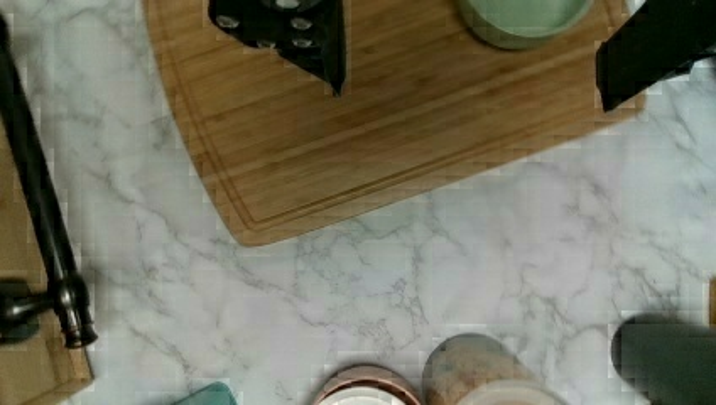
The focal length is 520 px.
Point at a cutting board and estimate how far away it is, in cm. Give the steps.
Pixel: (380, 127)
Edges: (176, 122), (615, 122)
Apparent size = 615 - 176 = 439 px
Real size ≈ 40.8 cm
Distance from the camera = focal length · real size / apparent size = 520 · 40.8 / 439 = 48.3 cm
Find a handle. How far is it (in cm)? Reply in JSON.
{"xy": [37, 210], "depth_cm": 40.6}
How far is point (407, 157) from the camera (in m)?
0.484
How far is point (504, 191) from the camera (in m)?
0.494
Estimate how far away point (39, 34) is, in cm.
49.8
